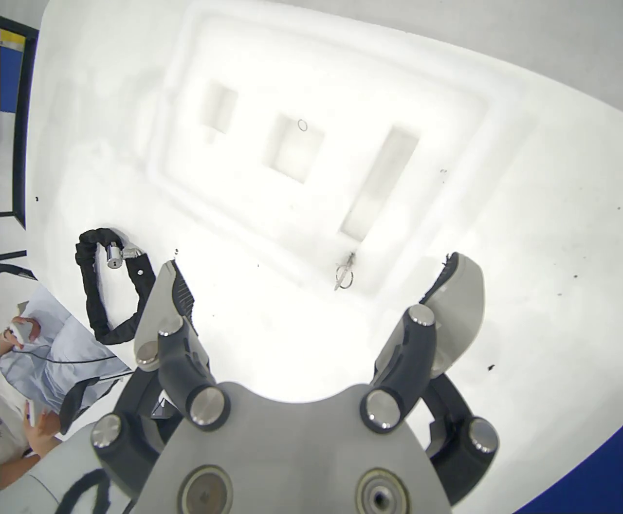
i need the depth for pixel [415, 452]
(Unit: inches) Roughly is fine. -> about 2 in
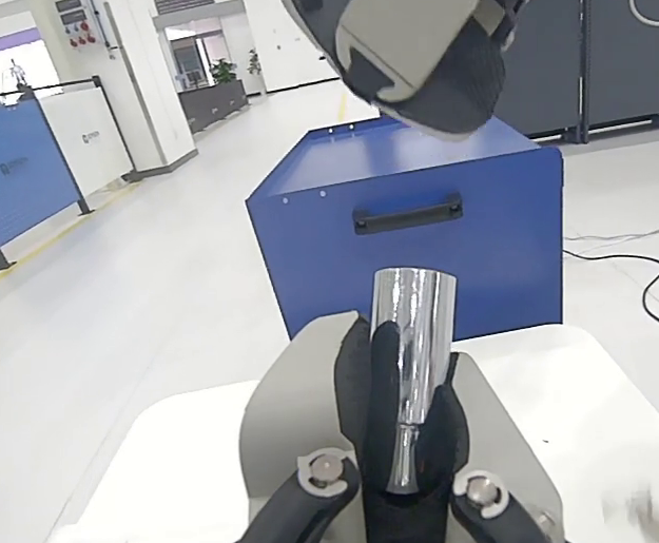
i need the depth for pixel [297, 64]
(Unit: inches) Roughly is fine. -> about 320 in
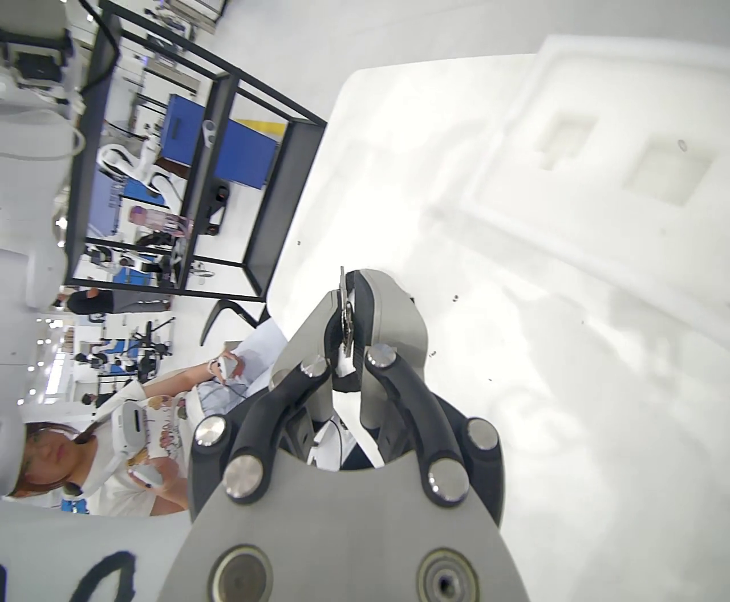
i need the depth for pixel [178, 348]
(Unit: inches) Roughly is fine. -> about 169 in
